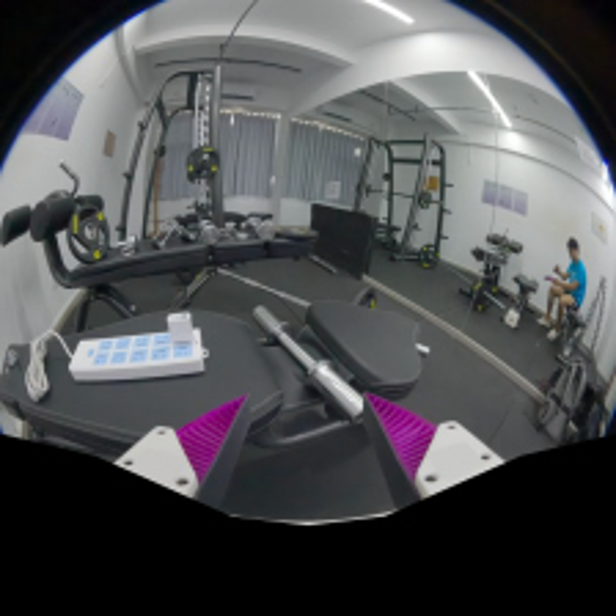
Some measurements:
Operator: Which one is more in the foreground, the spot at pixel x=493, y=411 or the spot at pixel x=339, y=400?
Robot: the spot at pixel x=339, y=400
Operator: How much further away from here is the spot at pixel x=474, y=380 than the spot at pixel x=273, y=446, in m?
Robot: roughly 0.68 metres
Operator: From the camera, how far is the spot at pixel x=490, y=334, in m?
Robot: roughly 1.81 metres
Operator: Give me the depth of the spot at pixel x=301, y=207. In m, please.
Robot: roughly 4.88 metres
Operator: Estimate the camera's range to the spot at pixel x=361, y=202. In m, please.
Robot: roughly 4.62 metres
